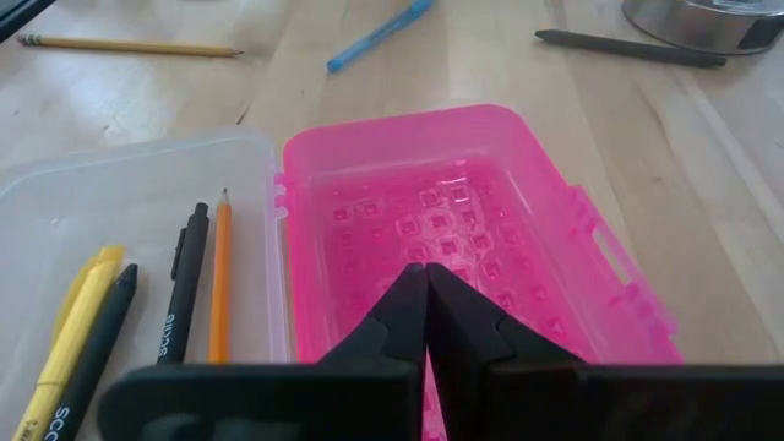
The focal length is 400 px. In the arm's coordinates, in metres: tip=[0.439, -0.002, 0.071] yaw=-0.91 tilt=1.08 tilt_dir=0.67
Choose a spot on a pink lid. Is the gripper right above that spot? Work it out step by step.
Pink lid: pixel (429, 246)
Where the gripper would land: (417, 379)
Gap right in the image: about 0.009 m
Gap up in the image: about 0.067 m
Image right, in the arm's axes = (cos(yaw), sin(yaw)) = (cos(-0.91), sin(-0.91)) = (0.614, -0.790)
Image up, in the arm's axes = (-sin(yaw), cos(yaw)) = (0.790, 0.614)
Move = gap right * image right + gap up * image up = 0.009 * (0.614, -0.790) + 0.067 * (0.790, 0.614) = (0.058, 0.034) m
Goal = tip + move = (0.439, -0.002) + (0.058, 0.034) = (0.497, 0.032) m
Length of the move = sqrt(0.058^2 + 0.034^2) = 0.067 m
Lined up (within 0.02 m)? 0.067 >= 0.02, so no
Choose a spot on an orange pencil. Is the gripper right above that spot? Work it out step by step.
Orange pencil: pixel (222, 276)
Where the gripper would land: (417, 379)
Gap right in the image: about -0.091 m
Gap up in the image: about 0.046 m
Image right, in the arm's axes = (cos(yaw), sin(yaw)) = (cos(-0.91), sin(-0.91)) = (0.614, -0.790)
Image up, in the arm's axes = (-sin(yaw), cos(yaw)) = (0.790, 0.614)
Move = gap right * image right + gap up * image up = -0.091 * (0.614, -0.790) + 0.046 * (0.790, 0.614) = (-0.020, 0.100) m
Goal = tip + move = (0.439, -0.002) + (-0.020, 0.100) = (0.419, 0.098) m
Length of the move = sqrt((-0.020)^2 + 0.100^2) = 0.102 m
Lined up (within 0.02 m)? 0.102 >= 0.02, so no
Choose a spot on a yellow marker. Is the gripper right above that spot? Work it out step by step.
Yellow marker: pixel (67, 324)
Where the gripper would land: (417, 379)
Gap right in the image: about -0.146 m
Gap up in the image: about 0.017 m
Image right, in the arm's axes = (cos(yaw), sin(yaw)) = (cos(-0.91), sin(-0.91)) = (0.614, -0.790)
Image up, in the arm's axes = (-sin(yaw), cos(yaw)) = (0.790, 0.614)
Move = gap right * image right + gap up * image up = -0.146 * (0.614, -0.790) + 0.017 * (0.790, 0.614) = (-0.076, 0.126) m
Goal = tip + move = (0.439, -0.002) + (-0.076, 0.126) = (0.363, 0.124) m
Length of the move = sqrt((-0.076)^2 + 0.126^2) = 0.147 m
Lined up (within 0.02 m)? 0.147 >= 0.02, so no
